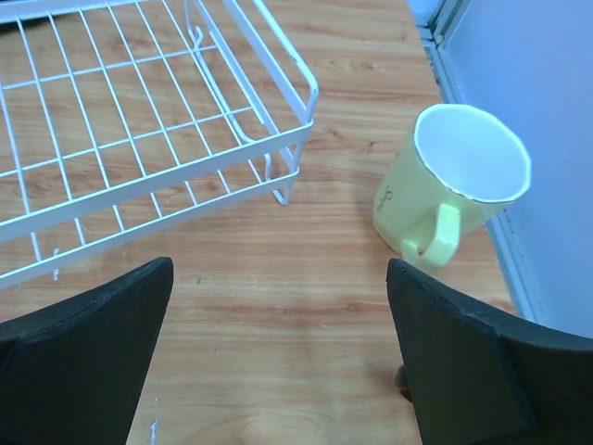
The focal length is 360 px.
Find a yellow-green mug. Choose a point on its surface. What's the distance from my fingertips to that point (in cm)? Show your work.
Where the fingertips would meet: at (278, 267), depth ≈ 14.9 cm
Yellow-green mug: at (461, 166), depth ≈ 27.4 cm
Ahead = object depth - fingertip depth = 27.4 - 14.9 = 12.5 cm
Right of the fingertips ≈ 13.5 cm
Down from the fingertips ≈ -6.1 cm
Distance = sqrt(ahead^2 + right^2 + down^2) = sqrt(12.5^2 + 13.5^2 + (-6.1)^2) = 19.4 cm
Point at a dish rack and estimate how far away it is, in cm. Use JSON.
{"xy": [23, 185], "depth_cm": 26.9}
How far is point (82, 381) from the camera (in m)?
0.087
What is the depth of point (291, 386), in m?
0.257
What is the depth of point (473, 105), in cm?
47.7
